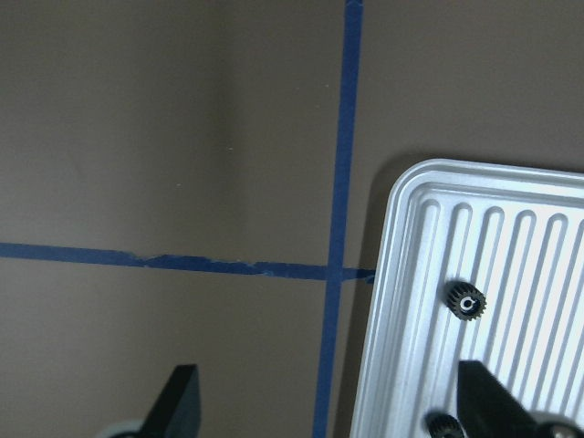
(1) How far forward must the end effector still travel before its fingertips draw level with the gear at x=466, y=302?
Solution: About 11.2 centimeters.
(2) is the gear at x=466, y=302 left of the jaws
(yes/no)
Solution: No.
